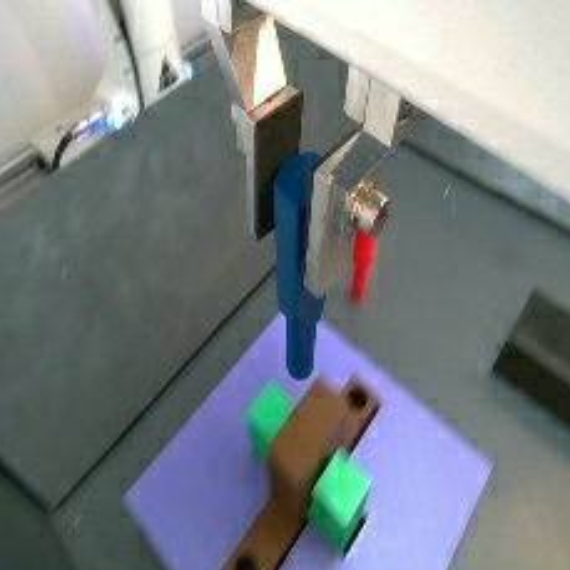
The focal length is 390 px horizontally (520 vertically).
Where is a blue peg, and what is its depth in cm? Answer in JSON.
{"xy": [297, 262], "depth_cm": 15.3}
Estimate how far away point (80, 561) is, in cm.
36.8
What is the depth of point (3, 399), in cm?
36.7
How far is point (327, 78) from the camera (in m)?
0.569
